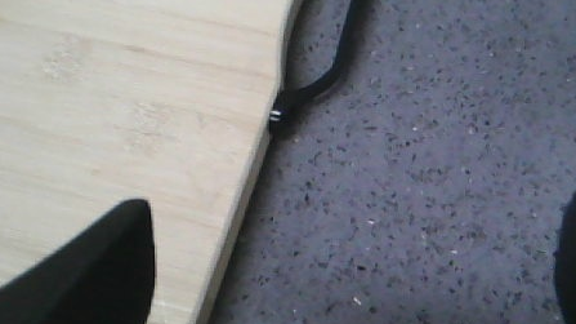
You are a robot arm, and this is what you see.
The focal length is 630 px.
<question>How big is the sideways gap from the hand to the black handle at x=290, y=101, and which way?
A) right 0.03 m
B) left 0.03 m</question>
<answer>B) left 0.03 m</answer>
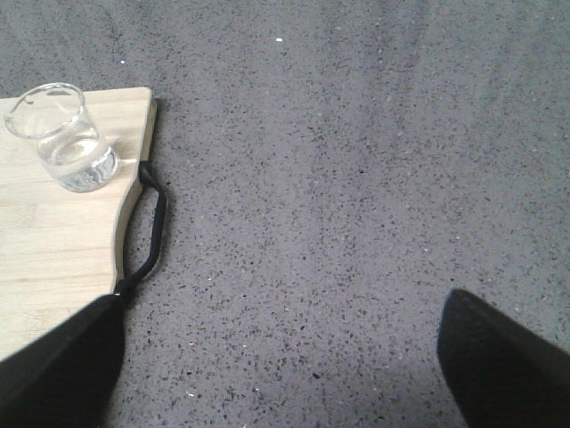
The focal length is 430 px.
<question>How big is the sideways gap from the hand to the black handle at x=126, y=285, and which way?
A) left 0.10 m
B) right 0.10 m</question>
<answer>A) left 0.10 m</answer>
